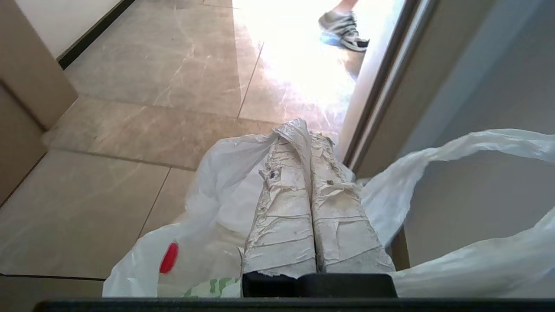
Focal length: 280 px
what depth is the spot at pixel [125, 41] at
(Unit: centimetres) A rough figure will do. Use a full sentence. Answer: The camera is separated from the spot at pixel [125, 41] by 128 cm.
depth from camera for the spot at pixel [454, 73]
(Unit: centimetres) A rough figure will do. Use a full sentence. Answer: Looking through the camera, the spot at pixel [454, 73] is about 50 cm away.
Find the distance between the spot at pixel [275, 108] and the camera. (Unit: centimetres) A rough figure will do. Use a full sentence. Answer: The spot at pixel [275, 108] is at a depth of 107 cm.
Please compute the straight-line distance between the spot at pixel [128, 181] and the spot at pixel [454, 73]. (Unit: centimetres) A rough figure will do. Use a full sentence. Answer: A string stretched from the spot at pixel [128, 181] to the spot at pixel [454, 73] would measure 87 cm.
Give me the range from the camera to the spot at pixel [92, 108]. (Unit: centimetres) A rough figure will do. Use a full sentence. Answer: The spot at pixel [92, 108] appears at a camera distance of 102 cm.
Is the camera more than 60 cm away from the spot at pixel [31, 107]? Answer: Yes
